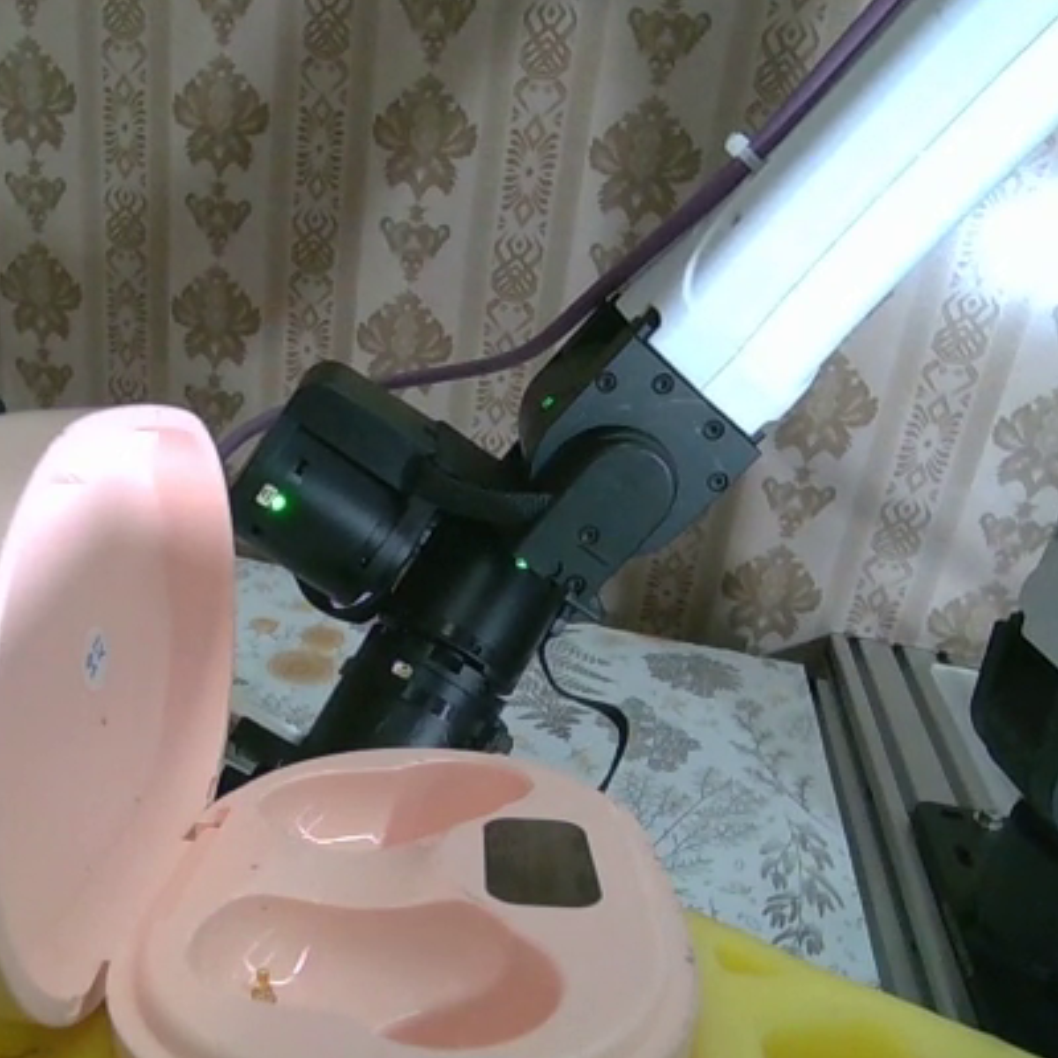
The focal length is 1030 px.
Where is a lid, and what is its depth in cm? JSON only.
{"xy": [35, 681], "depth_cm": 6.6}
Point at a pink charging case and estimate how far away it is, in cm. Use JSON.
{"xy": [395, 977], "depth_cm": 6.9}
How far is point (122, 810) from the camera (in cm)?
8.1
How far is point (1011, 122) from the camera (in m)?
0.287
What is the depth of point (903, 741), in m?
0.600
